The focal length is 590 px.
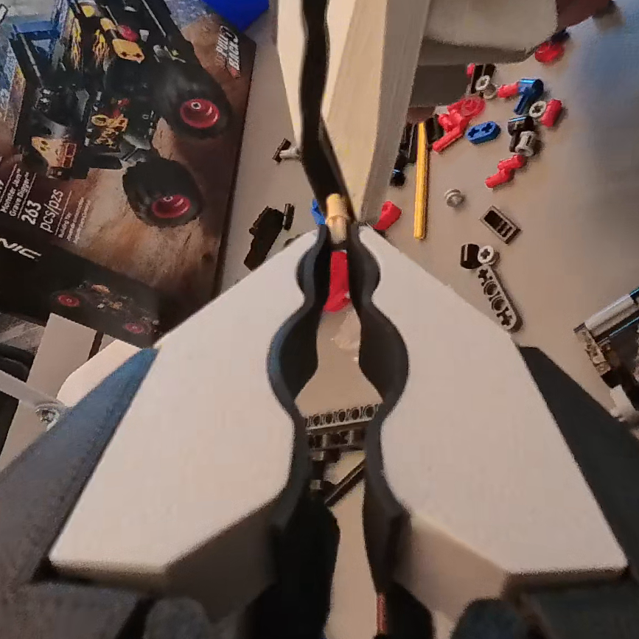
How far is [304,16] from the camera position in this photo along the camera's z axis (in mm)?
156

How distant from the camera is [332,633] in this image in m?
0.231

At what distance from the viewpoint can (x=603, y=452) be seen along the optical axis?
0.251 ft

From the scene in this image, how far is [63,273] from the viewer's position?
0.345 meters

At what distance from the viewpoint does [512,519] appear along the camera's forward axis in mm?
69

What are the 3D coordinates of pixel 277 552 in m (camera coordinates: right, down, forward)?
(-0.005, 0.028, 0.073)

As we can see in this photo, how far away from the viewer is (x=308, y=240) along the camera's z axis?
0.412 ft

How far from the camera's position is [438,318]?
0.101 m

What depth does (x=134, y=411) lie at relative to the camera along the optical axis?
8.5 centimetres

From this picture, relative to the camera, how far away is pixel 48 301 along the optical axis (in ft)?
1.212
